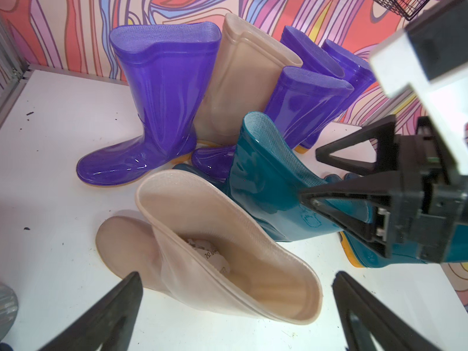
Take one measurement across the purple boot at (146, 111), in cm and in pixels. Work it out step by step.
Actual size: about 27.5 cm
Endpoints: (129, 181), (169, 24)
Size in pixels = sqrt((169 - 129)^2 + (181 - 24)^2) = 162 px
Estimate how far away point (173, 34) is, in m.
0.261
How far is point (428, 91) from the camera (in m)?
0.117
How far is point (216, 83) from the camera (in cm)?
40.0
